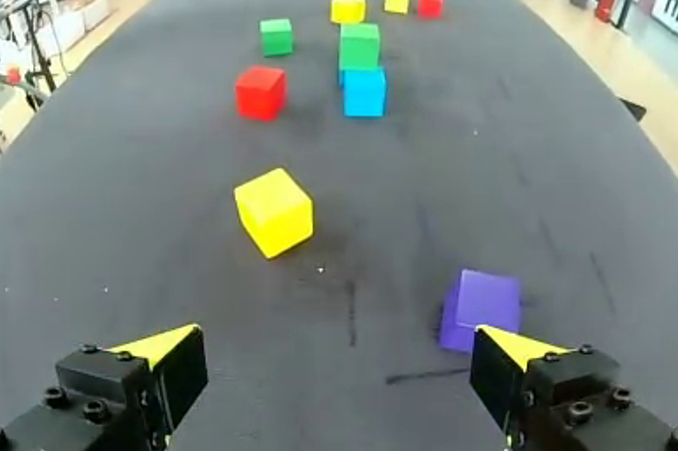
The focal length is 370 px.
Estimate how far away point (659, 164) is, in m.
0.27
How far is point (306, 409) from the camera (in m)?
0.14
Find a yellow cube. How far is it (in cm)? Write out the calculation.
Location: (276, 209)
Edges: (257, 177), (295, 244)
Size in the image = sqrt((295 - 257)^2 + (244 - 177)^2) = 77 px
Actual size ≈ 4.1 cm
Depth = focal length * actual size / size in the image = 370 * 4.1 / 77 = 19.7 cm
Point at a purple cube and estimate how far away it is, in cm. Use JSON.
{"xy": [478, 300], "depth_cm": 15.1}
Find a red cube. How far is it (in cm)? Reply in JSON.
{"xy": [260, 86], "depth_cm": 25.8}
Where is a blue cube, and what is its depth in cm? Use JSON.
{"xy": [366, 86], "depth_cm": 26.9}
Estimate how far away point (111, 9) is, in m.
2.50
